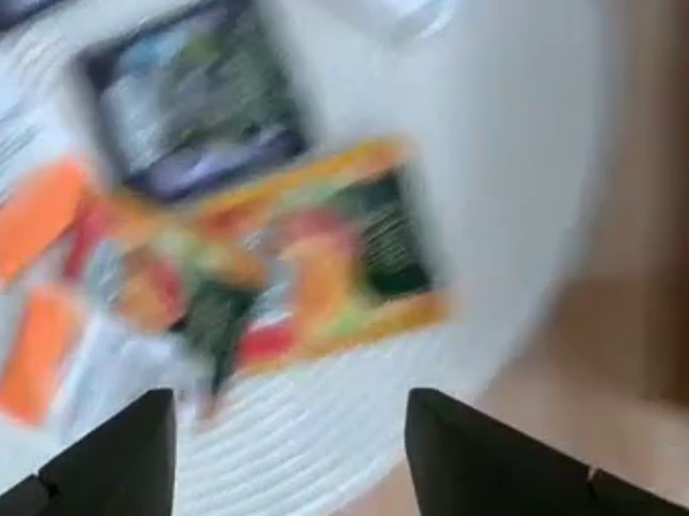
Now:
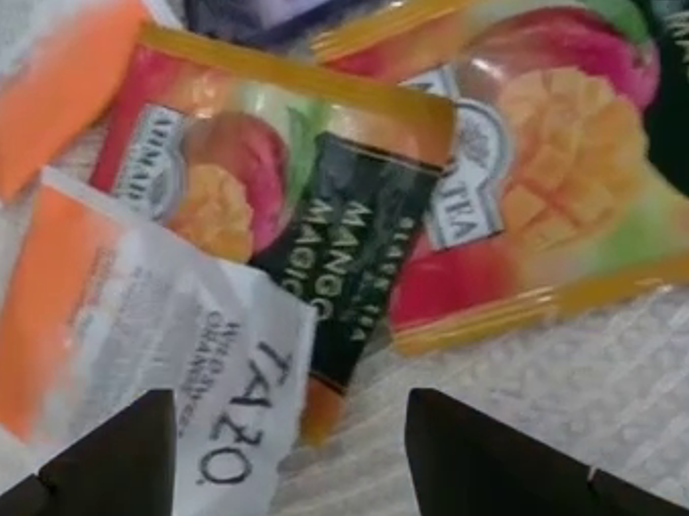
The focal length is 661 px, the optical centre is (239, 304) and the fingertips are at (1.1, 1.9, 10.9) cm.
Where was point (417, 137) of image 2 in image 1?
[249, 269]
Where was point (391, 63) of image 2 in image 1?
[232, 226]
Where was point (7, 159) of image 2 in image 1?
out of view
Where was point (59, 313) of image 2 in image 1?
[52, 362]
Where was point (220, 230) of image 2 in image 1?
[147, 313]
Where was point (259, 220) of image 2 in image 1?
[170, 311]
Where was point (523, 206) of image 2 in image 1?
[300, 305]
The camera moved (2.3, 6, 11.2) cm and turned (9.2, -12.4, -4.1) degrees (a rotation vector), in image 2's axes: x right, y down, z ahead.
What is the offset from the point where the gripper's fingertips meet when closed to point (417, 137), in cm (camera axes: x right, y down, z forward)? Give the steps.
Same point in image 1: (249, 269)
Lens distortion: small
Corrected for the turn = (249, 269) rotated by (-9.2, 12.4, 4.1) degrees = (394, 382)
Shift in y = 382 - 137 = 245 px
Pixels from centre = 382 - 304 = 78 px
Depth = (focal length × move down - pixels from centre × move ahead) / shift = (661 × 6 - 78 × 11.2) / 245 = (3966 - 873.6) / 245 = 3092.4 / 245 = 12.6 cm
Right of the camera = (x - centre x) × depth / focal length = (417 - 239) × 12.6 / 661 = 3.4 cm
Down from the camera = (y - centre y) × depth / focal length = (137 - 304) × 12.6 / 661 = -3.2 cm
From the fingertips = (right, down, depth) - fingertips = (3.4, -3.2, 12.6) - (1.1, 1.9, 10.9) = (2.3, -5.1, 1.7) cm
If I closed now, would that point be between the fingertips? no
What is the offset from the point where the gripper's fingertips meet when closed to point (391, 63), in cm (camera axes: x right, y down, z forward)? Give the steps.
Same point in image 1: (232, 226)
Lens distortion: small
Corrected for the turn = (232, 226) rotated by (-9.2, 12.4, 4.1) degrees = (379, 337)
Shift in y = 337 - 63 = 274 px
Pixels from centre = 337 - 304 = 33 px
Depth = (focal length × move down - pixels from centre × move ahead) / shift = (661 × 6 - 33 × 11.2) / 274 = (3966 - 369.6) / 274 = 3596.4 / 274 = 13.1 cm
Right of the camera = (x - centre x) × depth / focal length = (391 - 239) × 13.1 / 661 = 3.0 cm
Down from the camera = (y - centre y) × depth / focal length = (63 - 304) × 13.1 / 661 = -4.8 cm
From the fingertips = (right, down, depth) - fingertips = (3.0, -4.8, 13.1) - (1.1, 1.9, 10.9) = (1.9, -6.7, 2.2) cm
If I closed now, would that point be between the fingertips? no
